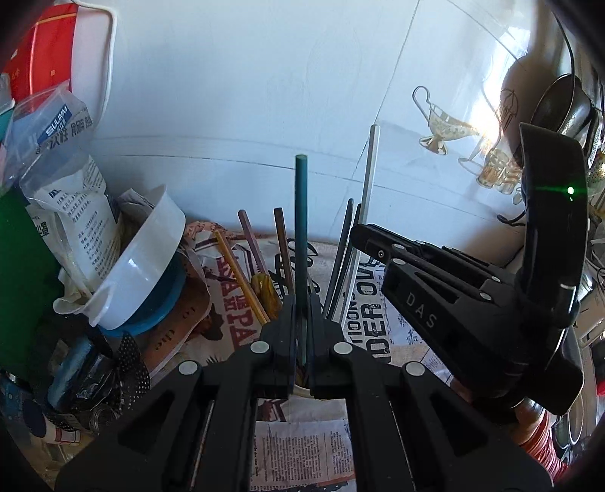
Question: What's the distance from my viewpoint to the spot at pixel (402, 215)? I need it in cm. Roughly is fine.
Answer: The spot at pixel (402, 215) sits about 36 cm away.

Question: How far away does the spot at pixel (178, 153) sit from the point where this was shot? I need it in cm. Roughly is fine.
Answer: 26 cm.

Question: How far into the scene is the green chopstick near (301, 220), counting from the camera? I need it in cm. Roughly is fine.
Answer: Somewhere near 12 cm.

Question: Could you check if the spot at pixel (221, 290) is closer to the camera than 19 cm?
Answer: No

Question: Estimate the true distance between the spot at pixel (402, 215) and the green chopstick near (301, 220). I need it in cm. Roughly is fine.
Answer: ~29 cm

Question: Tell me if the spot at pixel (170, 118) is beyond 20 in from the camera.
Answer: No

